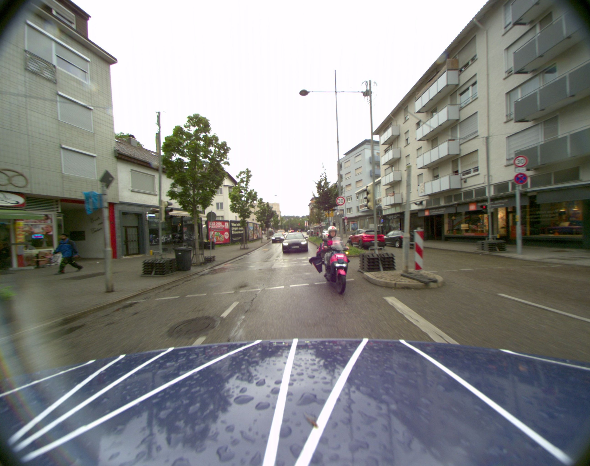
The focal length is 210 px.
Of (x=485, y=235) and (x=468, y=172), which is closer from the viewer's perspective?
(x=485, y=235)

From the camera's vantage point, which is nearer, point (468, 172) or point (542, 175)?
point (542, 175)

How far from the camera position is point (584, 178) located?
10.1m

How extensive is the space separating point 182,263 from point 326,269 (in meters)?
6.62

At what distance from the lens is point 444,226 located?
19.3m

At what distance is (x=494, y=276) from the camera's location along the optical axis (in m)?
6.69

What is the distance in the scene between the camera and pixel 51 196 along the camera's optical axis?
413 inches

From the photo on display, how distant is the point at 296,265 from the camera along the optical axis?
1042cm

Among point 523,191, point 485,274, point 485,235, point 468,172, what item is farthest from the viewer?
point 468,172

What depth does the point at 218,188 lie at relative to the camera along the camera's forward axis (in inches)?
442

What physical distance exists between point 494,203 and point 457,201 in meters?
5.70

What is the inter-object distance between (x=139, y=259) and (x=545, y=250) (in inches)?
978

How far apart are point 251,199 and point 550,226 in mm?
22575

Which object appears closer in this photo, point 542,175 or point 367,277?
point 367,277

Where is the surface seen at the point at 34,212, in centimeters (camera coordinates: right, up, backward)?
(-1324, 113, -1046)

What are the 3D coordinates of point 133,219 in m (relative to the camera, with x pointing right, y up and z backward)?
(-11.78, 1.16, -14.97)

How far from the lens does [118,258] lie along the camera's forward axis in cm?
1354

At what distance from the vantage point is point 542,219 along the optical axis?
50.3 feet

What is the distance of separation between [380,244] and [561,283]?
340 inches

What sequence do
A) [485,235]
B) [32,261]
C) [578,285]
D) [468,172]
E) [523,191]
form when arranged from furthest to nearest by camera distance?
[468,172] > [485,235] > [523,191] > [32,261] > [578,285]

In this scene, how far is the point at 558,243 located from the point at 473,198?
19.3 ft

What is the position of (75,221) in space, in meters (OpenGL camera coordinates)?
(-15.24, 0.98, -14.31)

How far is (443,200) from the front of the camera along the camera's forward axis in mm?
19144
